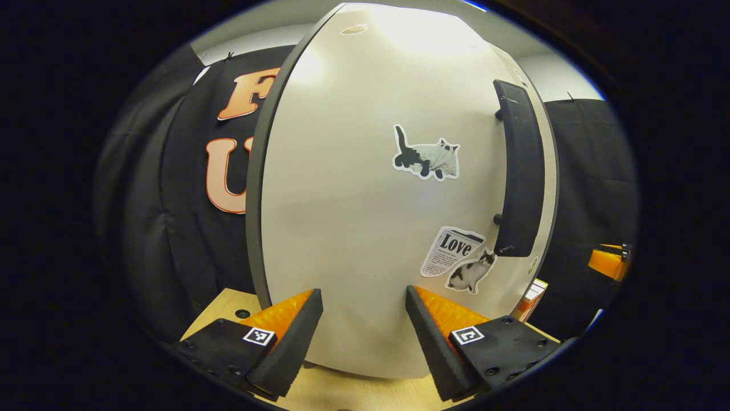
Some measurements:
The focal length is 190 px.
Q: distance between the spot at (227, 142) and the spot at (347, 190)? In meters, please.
Around 0.648 m.
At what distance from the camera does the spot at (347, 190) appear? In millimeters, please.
About 144 mm.
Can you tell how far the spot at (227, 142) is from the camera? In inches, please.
Around 19.3 in.
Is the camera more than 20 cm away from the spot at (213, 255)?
yes
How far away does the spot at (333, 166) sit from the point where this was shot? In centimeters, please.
It's 14.1 cm away.
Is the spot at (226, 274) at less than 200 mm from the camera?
no
